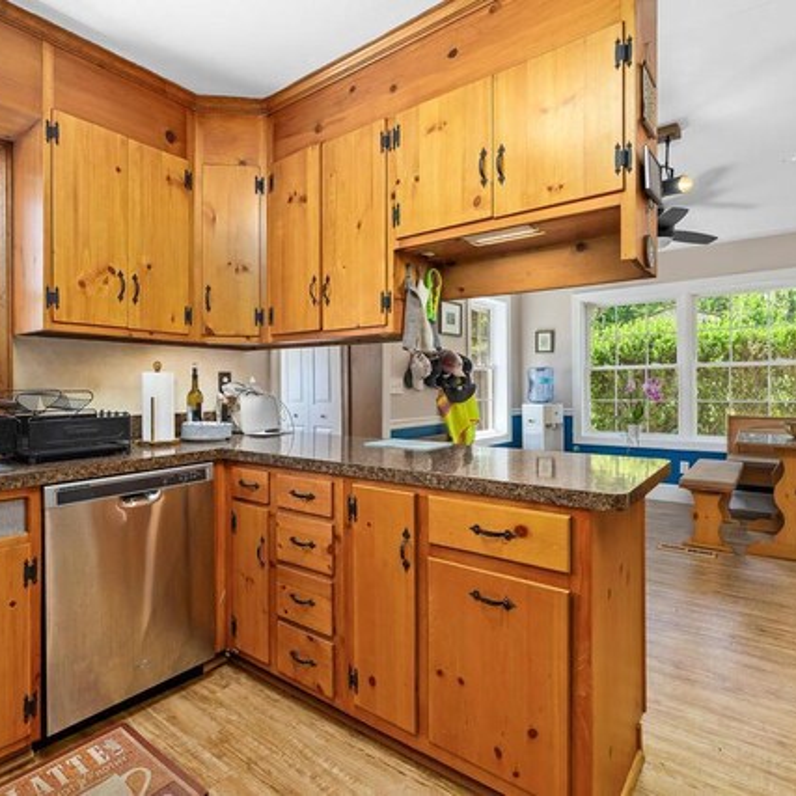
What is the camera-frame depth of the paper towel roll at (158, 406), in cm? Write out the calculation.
Opposite edges: (158, 370), (158, 443)
Real size parallel to the image plane ~ 32.3 cm
Size in pixels = 443 - 370 = 73 px
Focal length ~ 540 px
Depth = focal length * real size / size in pixels = 540 * 32.3 / 73 = 238.9 cm
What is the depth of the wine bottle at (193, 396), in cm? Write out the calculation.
Opposite edges: (194, 365), (194, 421)
Real size parallel to the image plane ~ 28.8 cm
Size in pixels = 421 - 365 = 56 px
Depth = focal length * real size / size in pixels = 540 * 28.8 / 56 = 277.7 cm
